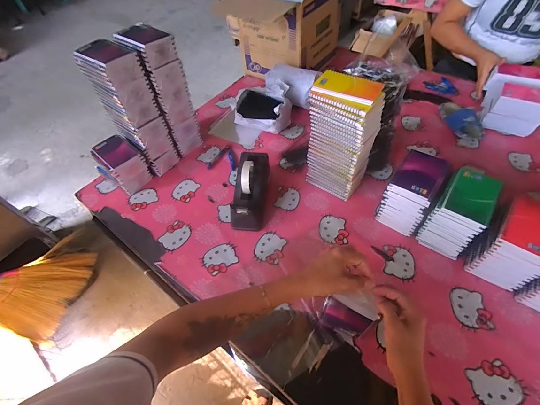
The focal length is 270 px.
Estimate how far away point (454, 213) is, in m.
0.56
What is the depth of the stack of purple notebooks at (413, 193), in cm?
63.3
